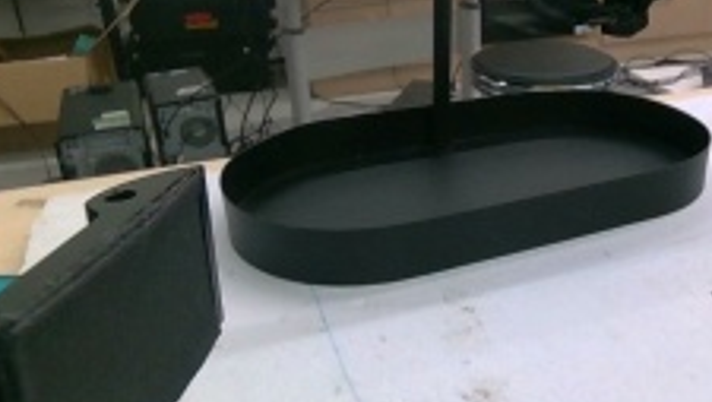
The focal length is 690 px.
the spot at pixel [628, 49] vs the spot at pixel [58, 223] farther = The spot at pixel [628, 49].
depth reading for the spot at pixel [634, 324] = 283 mm.
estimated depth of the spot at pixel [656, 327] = 279 mm.
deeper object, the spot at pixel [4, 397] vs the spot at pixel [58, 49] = The spot at pixel [58, 49].
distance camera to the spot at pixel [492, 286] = 321 mm.
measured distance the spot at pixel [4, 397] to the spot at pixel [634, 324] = 269 mm.
